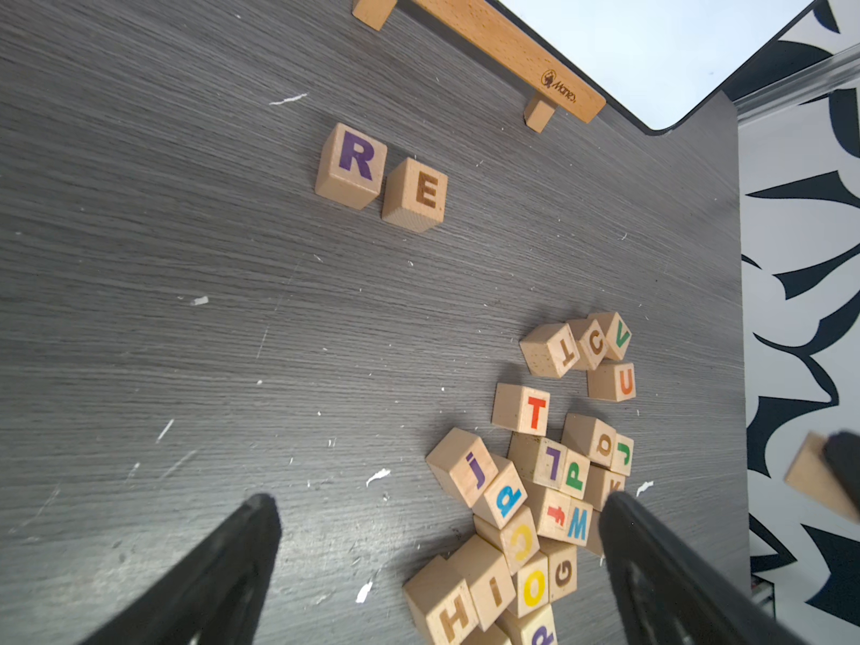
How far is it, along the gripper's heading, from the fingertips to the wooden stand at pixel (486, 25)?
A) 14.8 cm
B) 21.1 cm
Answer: B
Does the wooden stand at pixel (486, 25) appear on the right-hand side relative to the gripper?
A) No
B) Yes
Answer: B
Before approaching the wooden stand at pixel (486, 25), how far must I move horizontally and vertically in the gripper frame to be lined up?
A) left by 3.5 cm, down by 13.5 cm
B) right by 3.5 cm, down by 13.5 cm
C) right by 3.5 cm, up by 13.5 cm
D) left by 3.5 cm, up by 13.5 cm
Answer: C
